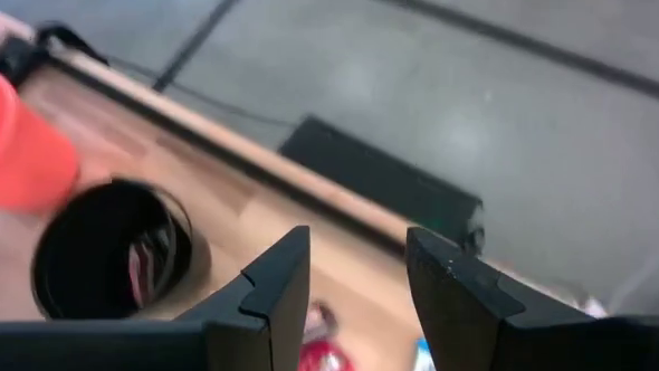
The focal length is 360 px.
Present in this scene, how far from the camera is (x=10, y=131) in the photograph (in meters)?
0.39

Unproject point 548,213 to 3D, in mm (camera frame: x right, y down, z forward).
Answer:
(732, 95, 1196)

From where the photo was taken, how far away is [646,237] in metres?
1.13

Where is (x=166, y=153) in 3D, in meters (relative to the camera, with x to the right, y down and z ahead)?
(-0.225, -0.044, 0.504)

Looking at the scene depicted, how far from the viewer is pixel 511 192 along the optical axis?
4.055 feet

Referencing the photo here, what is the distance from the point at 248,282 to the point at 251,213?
393 mm

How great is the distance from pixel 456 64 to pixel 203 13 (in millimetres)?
1200

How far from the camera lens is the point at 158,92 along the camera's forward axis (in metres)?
1.62

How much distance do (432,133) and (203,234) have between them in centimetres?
107.8

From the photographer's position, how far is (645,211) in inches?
45.45

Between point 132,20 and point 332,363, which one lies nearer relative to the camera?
point 332,363

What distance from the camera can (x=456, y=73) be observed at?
56.14 inches

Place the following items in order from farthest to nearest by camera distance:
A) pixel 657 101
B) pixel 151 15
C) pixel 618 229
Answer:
1. pixel 151 15
2. pixel 657 101
3. pixel 618 229

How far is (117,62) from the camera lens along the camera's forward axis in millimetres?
1721

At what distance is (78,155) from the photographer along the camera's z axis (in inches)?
20.68

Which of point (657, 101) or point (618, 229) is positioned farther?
point (657, 101)

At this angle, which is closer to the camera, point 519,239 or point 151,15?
point 519,239

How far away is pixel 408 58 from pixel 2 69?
4.200 ft

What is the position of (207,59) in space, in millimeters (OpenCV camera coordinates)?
(-552, -567, 1637)

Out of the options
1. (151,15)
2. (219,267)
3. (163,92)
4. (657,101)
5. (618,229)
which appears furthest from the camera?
(151,15)

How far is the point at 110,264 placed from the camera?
0.42 meters

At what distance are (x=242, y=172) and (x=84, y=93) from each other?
311 mm

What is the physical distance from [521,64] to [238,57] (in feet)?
3.86
